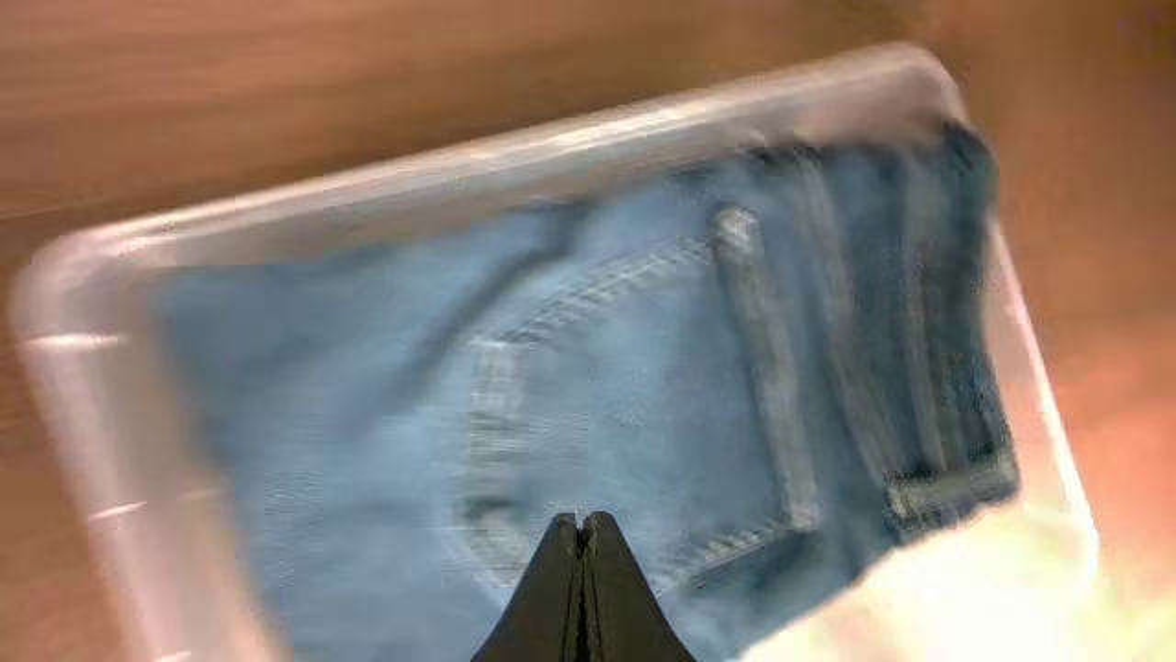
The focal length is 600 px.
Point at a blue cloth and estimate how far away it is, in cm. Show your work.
Location: (675, 352)
Endpoints: (236, 509), (985, 355)
Size in pixels = √((985 - 236)² + (509 - 355)²) = 765 px
Physical size ≈ 33.5 cm
Depth = focal length · physical size / size in pixels = 600 · 33.5 / 765 = 26.3 cm
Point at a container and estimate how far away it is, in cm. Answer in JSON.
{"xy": [511, 164], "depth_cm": 24.4}
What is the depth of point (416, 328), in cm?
23.2
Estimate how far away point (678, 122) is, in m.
0.276
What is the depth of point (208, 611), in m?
0.239
